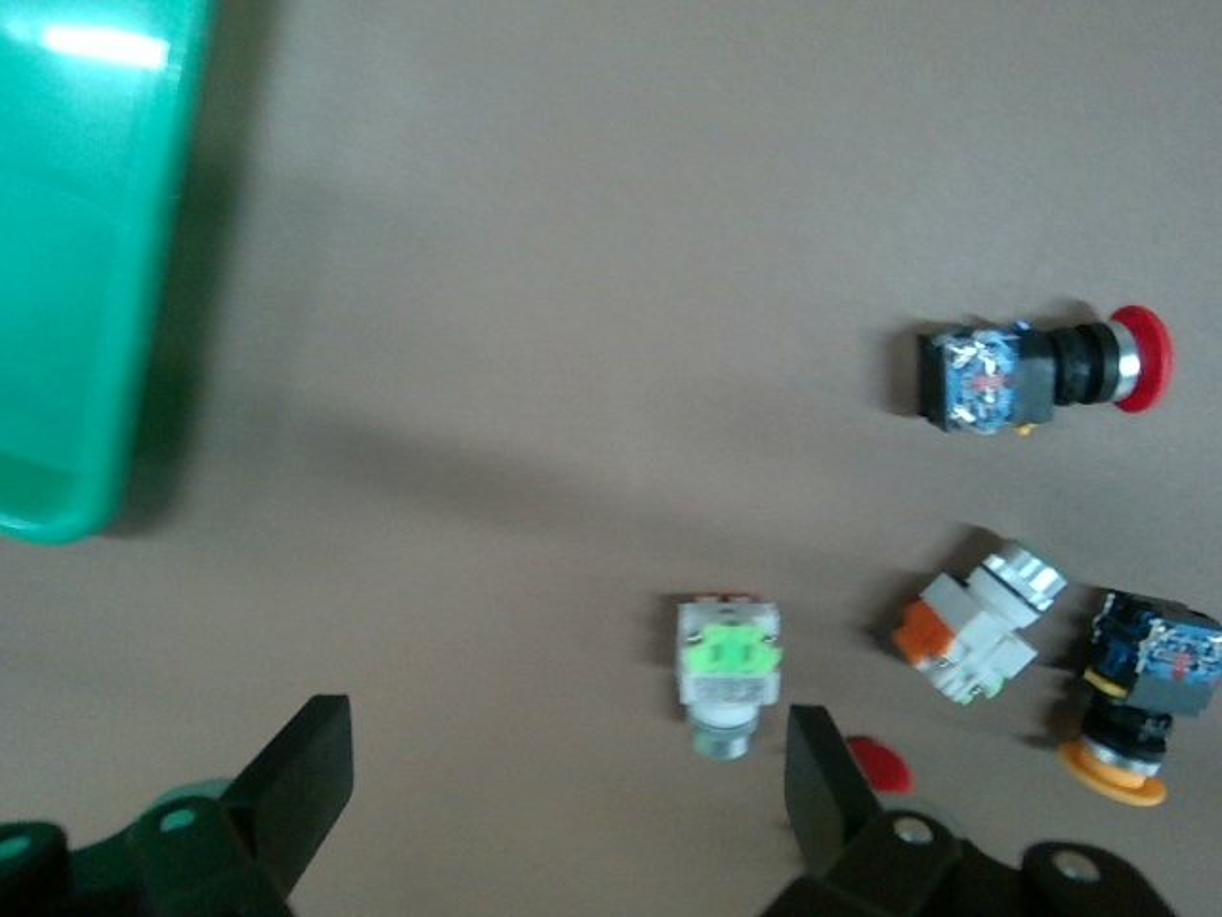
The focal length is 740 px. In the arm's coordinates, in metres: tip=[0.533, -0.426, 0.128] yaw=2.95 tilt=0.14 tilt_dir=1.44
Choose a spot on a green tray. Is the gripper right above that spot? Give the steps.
Green tray: at (100, 75)
Going straight down, the gripper lands at: (588, 541)
Error right in the image ≈ -0.163 m
Error up in the image ≈ 0.175 m
Image right, in the arm's axes = (cos(yaw), sin(yaw)) = (cos(2.95), sin(2.95)) = (-0.982, 0.190)
Image up, in the arm's axes = (-sin(yaw), cos(yaw)) = (-0.190, -0.982)
Move = error right × image right + error up × image up = -0.163 × (-0.982, 0.190) + 0.175 × (-0.190, -0.982) = (0.127, -0.203) m
New position = tip + move = (0.533, -0.426) + (0.127, -0.203) = (0.660, -0.629) m
Distance to move = √(0.127² + (-0.203)²) = 0.239 m
Lined up (within 0.02 m)? 0.239 ≥ 0.02, so no
